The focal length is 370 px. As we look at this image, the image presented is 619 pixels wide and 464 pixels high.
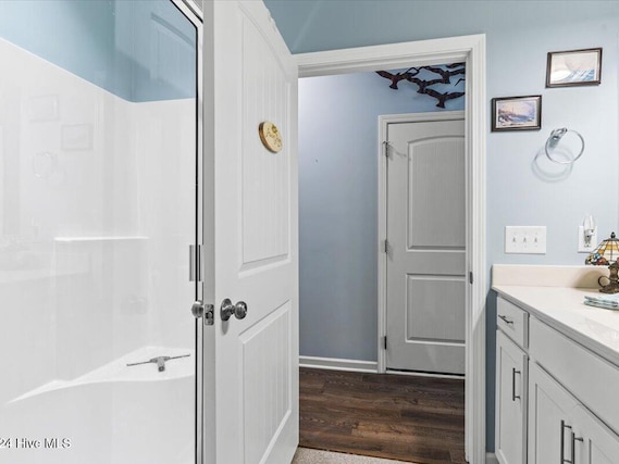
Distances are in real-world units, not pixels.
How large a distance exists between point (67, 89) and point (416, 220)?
227 cm

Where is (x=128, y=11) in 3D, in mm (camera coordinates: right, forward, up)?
(-890, 1832, 1090)

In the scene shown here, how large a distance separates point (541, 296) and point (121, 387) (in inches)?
76.7

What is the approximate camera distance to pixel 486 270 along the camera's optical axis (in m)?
1.67

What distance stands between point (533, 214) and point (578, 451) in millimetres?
1021

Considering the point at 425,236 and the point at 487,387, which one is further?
the point at 425,236

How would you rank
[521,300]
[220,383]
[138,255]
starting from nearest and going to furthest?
[220,383] → [521,300] → [138,255]

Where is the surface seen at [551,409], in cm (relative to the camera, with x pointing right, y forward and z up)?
(72, 108, -53)

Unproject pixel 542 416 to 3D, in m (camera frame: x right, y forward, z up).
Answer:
(0.74, 1.14, -0.59)

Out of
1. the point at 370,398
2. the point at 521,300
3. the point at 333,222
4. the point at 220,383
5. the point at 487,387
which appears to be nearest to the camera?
the point at 220,383

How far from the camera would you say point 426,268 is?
2805 mm

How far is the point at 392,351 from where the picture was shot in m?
2.85

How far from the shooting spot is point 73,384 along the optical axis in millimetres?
1634

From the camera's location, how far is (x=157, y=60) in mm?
2007

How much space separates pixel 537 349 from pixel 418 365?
5.87 feet

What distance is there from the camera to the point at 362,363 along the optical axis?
9.45 feet

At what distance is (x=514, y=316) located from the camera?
138cm

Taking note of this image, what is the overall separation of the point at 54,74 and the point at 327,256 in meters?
2.04

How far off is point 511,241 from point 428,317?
4.35ft

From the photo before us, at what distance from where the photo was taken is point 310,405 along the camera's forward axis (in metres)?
2.32

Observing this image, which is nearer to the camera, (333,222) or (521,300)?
(521,300)

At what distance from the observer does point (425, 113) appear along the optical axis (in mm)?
2747

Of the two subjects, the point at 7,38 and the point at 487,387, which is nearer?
the point at 7,38
